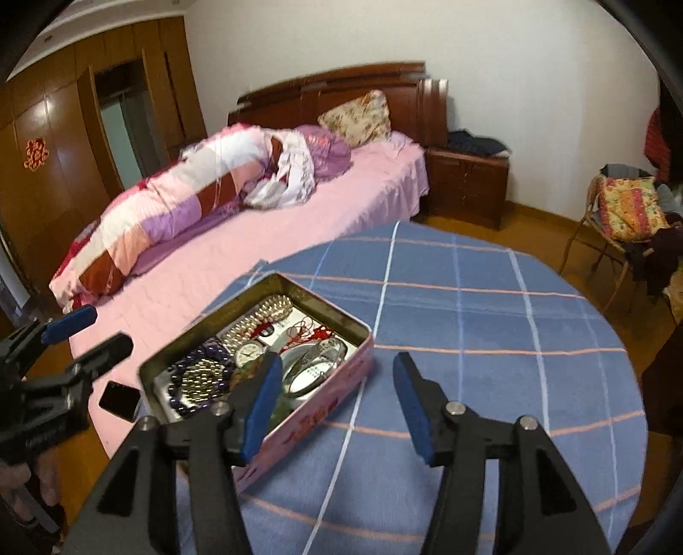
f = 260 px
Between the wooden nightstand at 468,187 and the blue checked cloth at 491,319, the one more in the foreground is the blue checked cloth.
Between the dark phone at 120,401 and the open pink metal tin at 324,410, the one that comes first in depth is the open pink metal tin.
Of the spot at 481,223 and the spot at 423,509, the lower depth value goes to the spot at 423,509.
